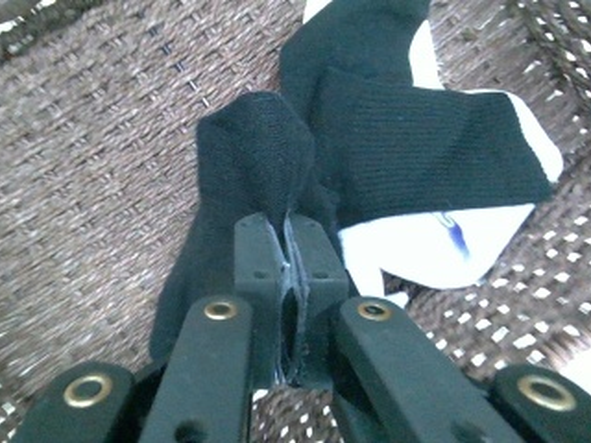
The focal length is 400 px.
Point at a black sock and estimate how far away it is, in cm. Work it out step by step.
Pixel: (355, 39)
Opposite edges: (281, 72), (418, 27)
Span in the image = √((418 - 281)² + (72 - 27)²) = 144 px
Physical span ≈ 8.0 cm
Distance from the camera = focal length × physical span / span in the image = 400 × 8.0 / 144 = 22.2 cm
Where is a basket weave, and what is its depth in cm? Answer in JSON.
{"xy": [28, 198], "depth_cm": 22.5}
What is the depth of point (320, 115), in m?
0.211
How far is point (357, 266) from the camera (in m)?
0.215
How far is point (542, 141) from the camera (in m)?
0.225
